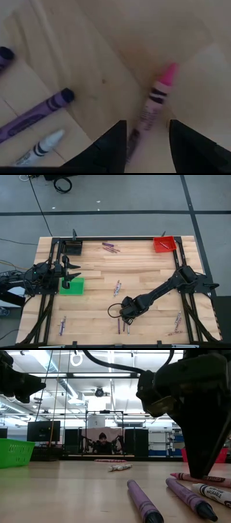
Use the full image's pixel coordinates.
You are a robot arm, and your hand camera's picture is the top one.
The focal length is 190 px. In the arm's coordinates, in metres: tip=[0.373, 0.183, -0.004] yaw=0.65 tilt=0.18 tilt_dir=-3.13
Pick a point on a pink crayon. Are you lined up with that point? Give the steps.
Pink crayon: at (154, 100)
Going straight down, the gripper lands at: (150, 122)
Offset right in the image ≈ 0.002 m
Offset up in the image ≈ 0.015 m
Image right, in the arm's axes = (cos(yaw), sin(yaw)) = (cos(0.65), sin(0.65)) = (0.796, 0.605)
Image up, in the arm's axes = (-sin(yaw), cos(yaw)) = (-0.605, 0.796)
Move = offset right × image right + offset up × image up = 0.002 × (0.796, 0.605) + 0.015 × (-0.605, 0.796) = (-0.007, 0.013) m
New position = tip + move = (0.373, 0.183) + (-0.007, 0.013) = (0.366, 0.196) m
Distance to move = √((-0.007)² + 0.013²) = 0.015 m
Lined up (within 0.02 m)? 0.015 < 0.02, so yes
